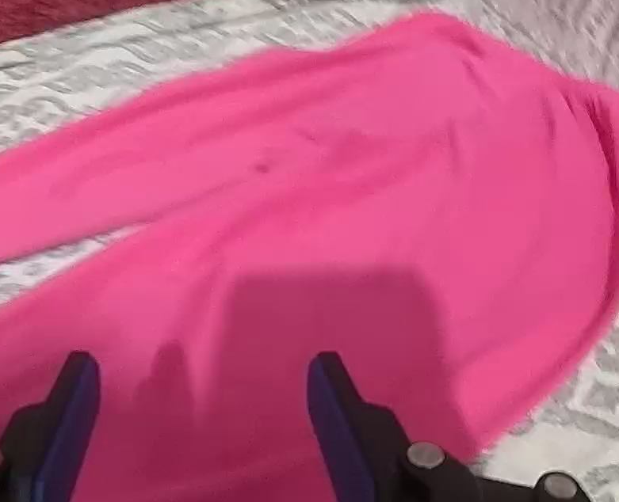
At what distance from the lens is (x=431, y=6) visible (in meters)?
0.462

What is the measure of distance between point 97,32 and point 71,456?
0.467 m

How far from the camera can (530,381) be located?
0.172m

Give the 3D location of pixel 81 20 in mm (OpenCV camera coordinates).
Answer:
(-244, -262, 456)

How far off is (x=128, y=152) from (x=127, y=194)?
41 millimetres

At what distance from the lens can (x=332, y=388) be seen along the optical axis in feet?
0.344

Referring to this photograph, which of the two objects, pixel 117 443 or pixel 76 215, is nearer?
pixel 117 443

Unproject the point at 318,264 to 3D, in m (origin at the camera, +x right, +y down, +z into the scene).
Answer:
(0.004, 0.006, 0.220)

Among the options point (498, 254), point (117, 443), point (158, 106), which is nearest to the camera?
point (117, 443)

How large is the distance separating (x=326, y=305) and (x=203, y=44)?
32.9 centimetres

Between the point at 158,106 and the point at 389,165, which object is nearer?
the point at 389,165

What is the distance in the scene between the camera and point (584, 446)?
0.495 ft

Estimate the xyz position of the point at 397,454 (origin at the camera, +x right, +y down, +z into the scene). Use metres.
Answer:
(0.018, 0.038, 0.085)

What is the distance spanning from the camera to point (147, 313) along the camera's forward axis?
19.9cm

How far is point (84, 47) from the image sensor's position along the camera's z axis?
0.415 m

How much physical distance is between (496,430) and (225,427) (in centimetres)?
9.9

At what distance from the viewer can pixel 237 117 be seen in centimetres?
31.3

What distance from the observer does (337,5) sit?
18.57 inches

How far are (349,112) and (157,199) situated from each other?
0.135 meters

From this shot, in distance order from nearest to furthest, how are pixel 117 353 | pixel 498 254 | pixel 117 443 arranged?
1. pixel 117 443
2. pixel 117 353
3. pixel 498 254

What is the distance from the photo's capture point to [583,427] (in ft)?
0.515

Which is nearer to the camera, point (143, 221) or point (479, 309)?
point (479, 309)

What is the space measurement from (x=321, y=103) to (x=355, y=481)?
0.278 meters
